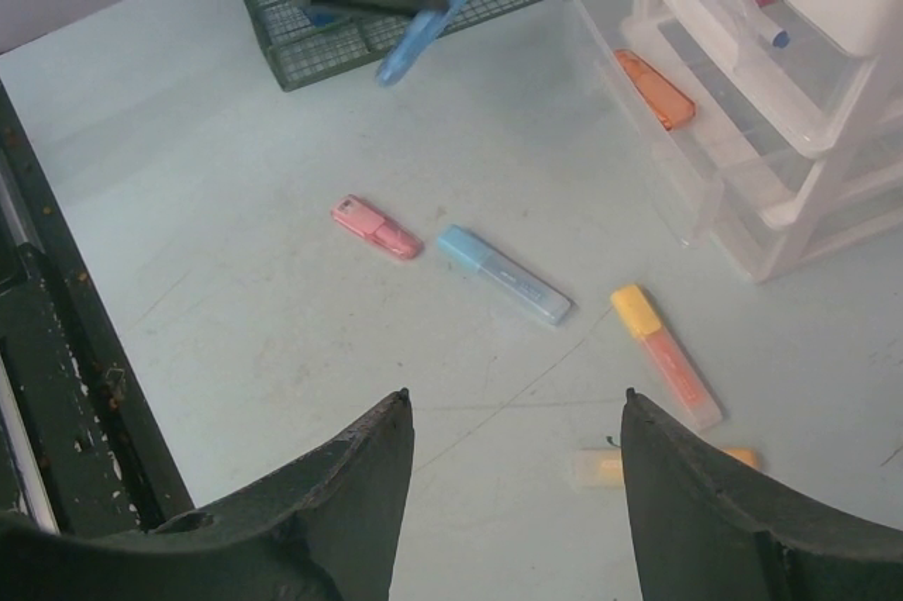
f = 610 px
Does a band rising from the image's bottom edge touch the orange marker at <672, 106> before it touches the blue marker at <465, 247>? no
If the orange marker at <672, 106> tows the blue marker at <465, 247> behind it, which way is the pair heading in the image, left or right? right
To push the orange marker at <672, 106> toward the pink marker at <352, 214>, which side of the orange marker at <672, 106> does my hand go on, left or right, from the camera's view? right
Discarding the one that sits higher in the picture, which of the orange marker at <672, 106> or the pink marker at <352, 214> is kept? the pink marker
